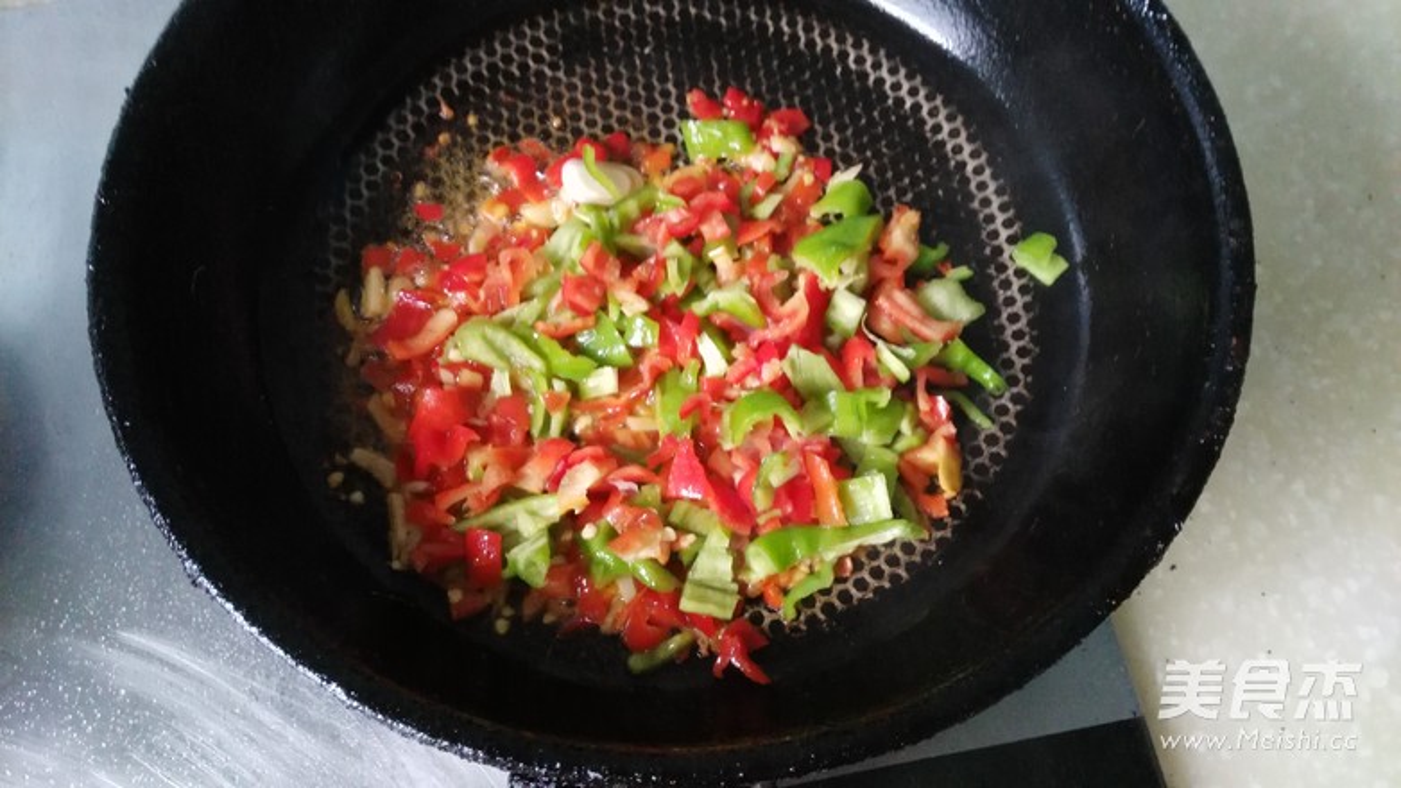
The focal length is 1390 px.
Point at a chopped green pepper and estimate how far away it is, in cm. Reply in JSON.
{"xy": [817, 545], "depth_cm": 34.1}
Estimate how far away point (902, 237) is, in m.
0.372
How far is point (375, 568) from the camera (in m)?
0.340
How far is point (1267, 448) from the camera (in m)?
0.393
